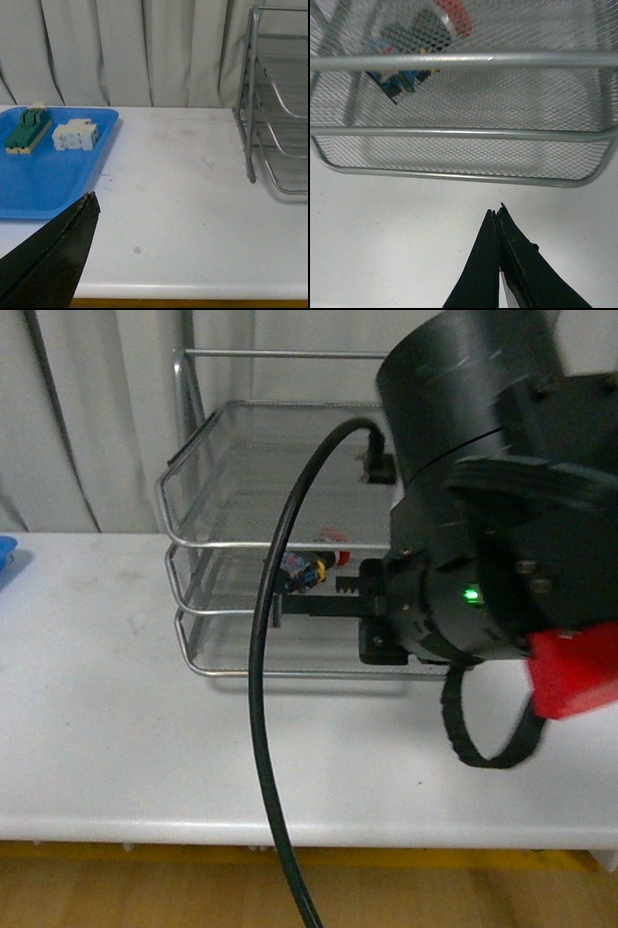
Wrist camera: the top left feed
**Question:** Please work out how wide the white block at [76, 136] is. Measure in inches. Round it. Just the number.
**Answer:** 3

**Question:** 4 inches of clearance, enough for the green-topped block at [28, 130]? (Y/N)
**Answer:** Y

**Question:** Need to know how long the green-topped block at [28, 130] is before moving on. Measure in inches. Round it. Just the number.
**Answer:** 5

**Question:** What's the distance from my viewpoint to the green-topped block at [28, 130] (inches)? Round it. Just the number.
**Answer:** 23

